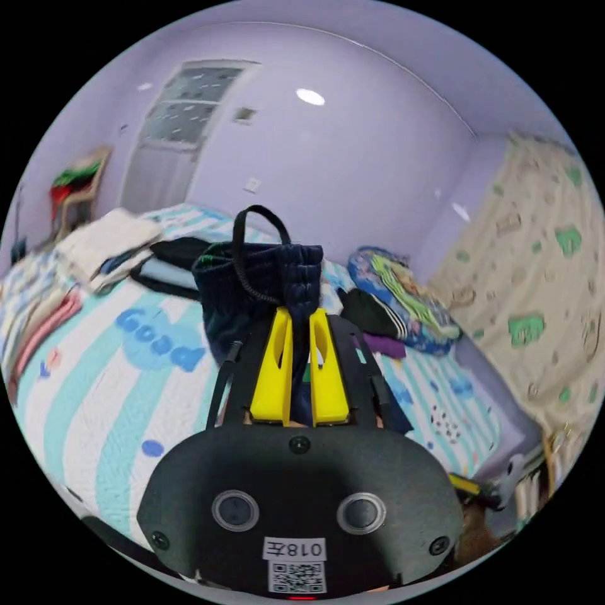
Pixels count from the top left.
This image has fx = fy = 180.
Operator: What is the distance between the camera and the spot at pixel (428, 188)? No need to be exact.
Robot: Approximately 1.3 metres.
